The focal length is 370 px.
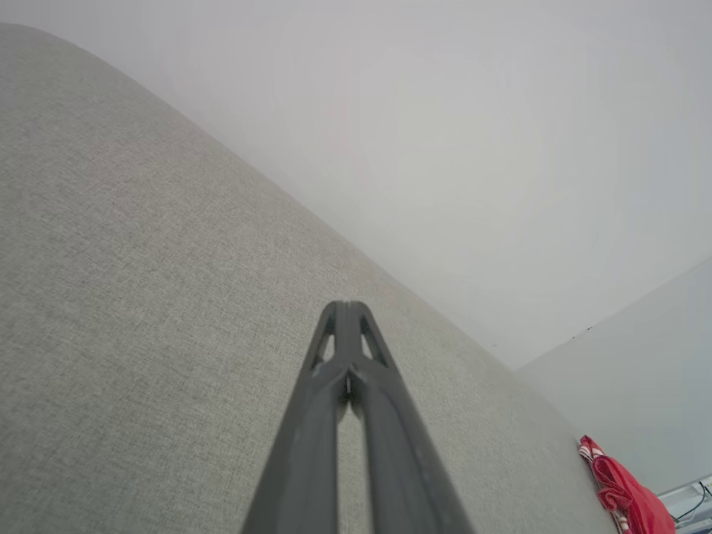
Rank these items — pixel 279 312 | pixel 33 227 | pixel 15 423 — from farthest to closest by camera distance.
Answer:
1. pixel 279 312
2. pixel 33 227
3. pixel 15 423

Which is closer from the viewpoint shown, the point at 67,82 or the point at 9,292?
the point at 9,292

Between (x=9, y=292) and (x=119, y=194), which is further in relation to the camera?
(x=119, y=194)

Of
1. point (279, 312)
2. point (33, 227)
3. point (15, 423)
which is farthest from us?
point (279, 312)

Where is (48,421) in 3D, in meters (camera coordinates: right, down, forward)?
(-0.129, 0.065, 0.146)

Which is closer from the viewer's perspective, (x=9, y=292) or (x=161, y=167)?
(x=9, y=292)

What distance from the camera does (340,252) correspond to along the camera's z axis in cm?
39.7

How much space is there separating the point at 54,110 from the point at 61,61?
10.9 centimetres

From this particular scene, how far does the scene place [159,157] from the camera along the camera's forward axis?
1.018 ft

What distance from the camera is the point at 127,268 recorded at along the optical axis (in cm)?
21.1

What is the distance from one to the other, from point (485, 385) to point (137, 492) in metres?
0.340

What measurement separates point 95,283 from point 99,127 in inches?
6.74

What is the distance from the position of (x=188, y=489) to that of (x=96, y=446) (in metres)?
0.045

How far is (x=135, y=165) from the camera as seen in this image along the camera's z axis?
0.280 metres

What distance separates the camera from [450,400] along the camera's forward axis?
0.332 meters

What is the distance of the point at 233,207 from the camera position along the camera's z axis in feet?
1.065

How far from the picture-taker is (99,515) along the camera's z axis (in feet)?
0.465

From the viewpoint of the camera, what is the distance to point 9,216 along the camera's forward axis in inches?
7.34

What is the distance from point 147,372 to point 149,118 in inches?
11.11

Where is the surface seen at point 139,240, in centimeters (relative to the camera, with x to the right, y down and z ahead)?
(-14.1, -1.7, 23.1)

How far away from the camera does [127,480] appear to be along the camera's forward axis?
154 mm

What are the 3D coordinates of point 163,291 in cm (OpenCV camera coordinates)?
(-11.6, 1.5, 21.6)

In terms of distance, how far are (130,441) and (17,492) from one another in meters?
0.042
